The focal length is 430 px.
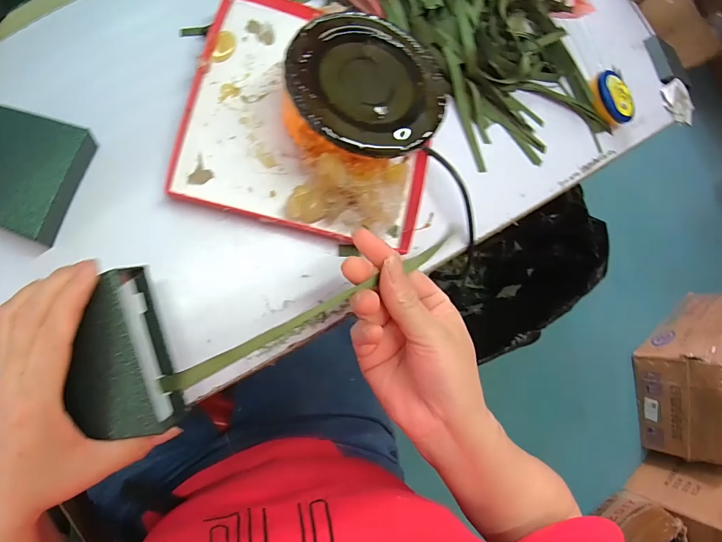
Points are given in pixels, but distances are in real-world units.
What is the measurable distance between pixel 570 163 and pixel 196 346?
17.31 inches

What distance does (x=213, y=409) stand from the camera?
0.535 m

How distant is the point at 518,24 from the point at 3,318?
1.852 feet

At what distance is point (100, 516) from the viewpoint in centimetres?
36.1

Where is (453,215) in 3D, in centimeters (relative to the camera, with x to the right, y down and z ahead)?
(8.4, -5.0, 37.4)

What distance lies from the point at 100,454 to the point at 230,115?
0.263m

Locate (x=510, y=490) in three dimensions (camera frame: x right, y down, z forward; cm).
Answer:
(12.1, 15.7, 27.6)

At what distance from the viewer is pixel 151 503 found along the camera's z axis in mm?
347

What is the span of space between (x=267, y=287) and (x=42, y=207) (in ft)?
0.590

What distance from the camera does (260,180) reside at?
318mm

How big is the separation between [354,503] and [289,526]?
4.6cm

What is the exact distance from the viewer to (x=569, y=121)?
45.8 cm

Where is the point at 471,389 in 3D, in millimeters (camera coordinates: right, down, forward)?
(74, 73, 261)

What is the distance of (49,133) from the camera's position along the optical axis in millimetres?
235

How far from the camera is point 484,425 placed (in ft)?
0.873

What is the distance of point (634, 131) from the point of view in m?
0.501

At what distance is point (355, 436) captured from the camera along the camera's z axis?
0.409m
